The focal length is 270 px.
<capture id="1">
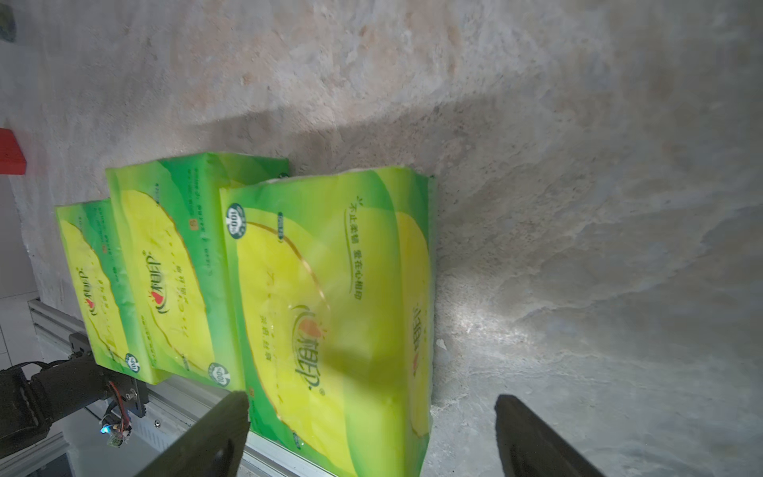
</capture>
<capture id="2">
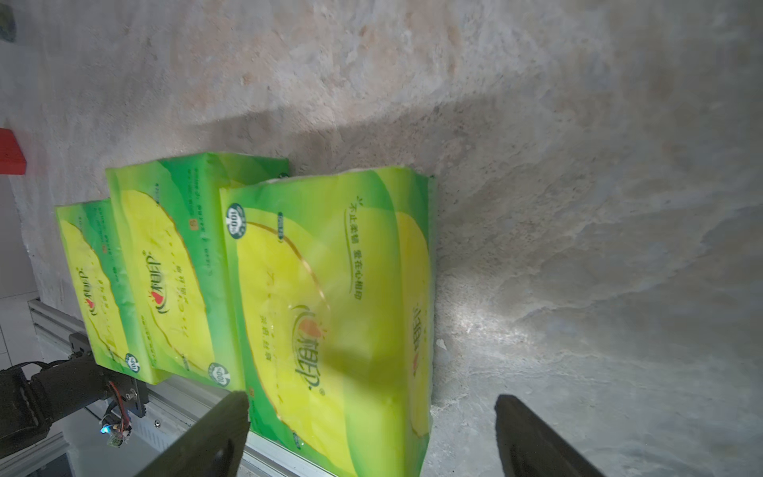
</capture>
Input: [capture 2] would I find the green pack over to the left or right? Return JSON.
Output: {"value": "left"}
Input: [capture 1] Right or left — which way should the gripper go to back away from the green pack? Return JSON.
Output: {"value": "right"}
